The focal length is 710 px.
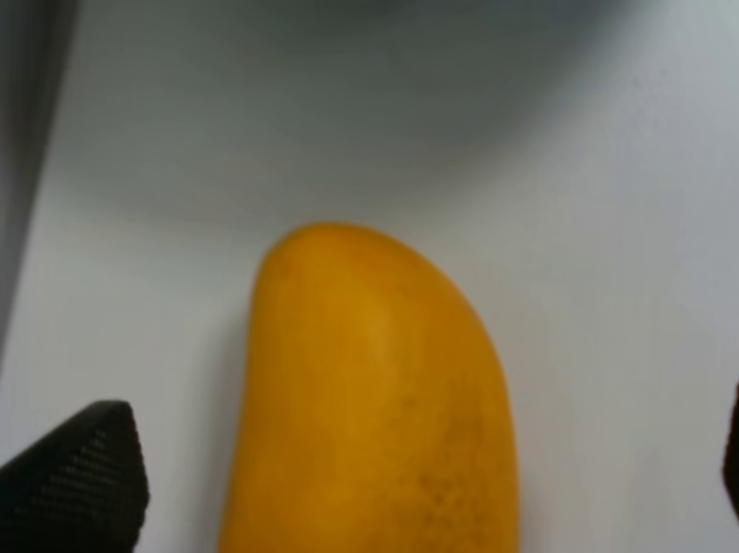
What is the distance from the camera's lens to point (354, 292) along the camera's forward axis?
12.3cm

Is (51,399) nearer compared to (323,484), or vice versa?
(323,484)

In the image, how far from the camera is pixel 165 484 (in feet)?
0.532

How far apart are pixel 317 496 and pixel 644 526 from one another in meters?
0.076

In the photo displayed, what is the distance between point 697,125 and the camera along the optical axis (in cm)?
15.3

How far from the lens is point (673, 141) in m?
0.154

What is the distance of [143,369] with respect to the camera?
0.164 meters

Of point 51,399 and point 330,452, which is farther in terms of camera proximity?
point 51,399

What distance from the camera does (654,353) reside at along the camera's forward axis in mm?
152

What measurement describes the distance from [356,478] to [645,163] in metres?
0.092

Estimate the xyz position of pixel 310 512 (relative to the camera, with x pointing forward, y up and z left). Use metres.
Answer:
(0.118, -0.039, 0.010)

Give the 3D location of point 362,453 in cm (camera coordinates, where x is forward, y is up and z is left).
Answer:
(11.9, -2.9, 0.1)

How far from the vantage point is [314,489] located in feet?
0.389

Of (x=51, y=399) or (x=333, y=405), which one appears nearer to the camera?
(x=333, y=405)

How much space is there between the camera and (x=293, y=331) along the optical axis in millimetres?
124

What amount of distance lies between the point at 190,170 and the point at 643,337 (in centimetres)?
10.7

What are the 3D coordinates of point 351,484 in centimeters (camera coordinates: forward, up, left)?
(11.8, -3.4, 0.3)

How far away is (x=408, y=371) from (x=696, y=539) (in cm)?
7.8

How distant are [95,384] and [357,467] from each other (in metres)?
0.077

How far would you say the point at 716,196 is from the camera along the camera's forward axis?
0.151 meters
